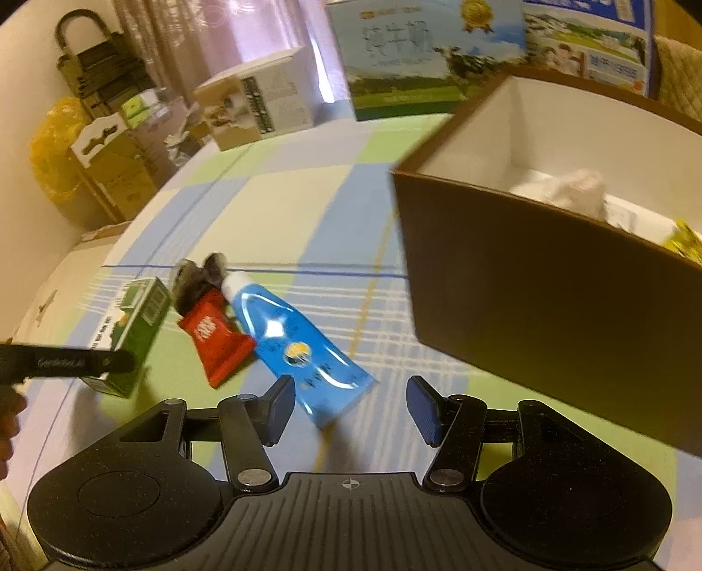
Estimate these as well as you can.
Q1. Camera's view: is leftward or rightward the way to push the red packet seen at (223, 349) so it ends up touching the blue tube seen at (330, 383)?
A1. rightward

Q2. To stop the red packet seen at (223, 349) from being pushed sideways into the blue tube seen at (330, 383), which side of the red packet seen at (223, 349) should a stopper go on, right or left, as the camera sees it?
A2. right

